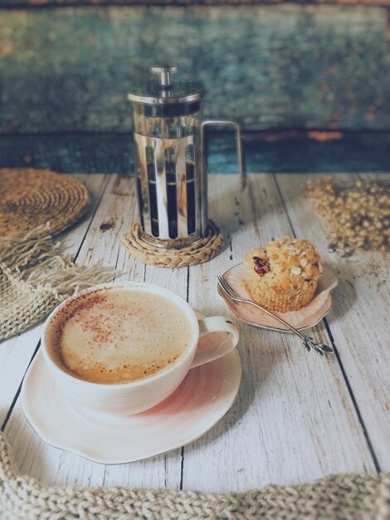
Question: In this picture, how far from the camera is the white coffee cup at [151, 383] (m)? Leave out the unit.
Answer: 0.540

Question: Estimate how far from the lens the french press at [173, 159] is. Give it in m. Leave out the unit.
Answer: 0.760

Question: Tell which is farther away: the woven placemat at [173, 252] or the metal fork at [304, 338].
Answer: woven placemat

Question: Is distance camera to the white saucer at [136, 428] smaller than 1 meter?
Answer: yes

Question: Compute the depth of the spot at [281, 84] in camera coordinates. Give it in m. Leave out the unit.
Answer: 1.046

